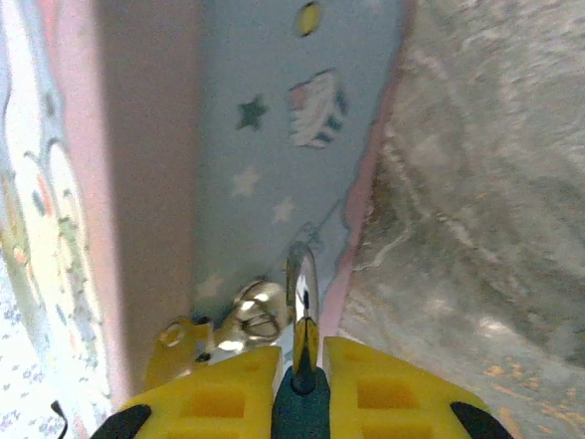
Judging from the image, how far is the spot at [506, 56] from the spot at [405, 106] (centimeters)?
2.5 cm
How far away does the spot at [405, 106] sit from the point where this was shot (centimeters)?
9.8 cm
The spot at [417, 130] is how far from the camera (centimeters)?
9.8 cm
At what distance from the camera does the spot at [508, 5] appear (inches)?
3.0 in
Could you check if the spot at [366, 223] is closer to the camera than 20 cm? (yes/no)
Yes
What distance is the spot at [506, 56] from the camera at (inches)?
3.1 in
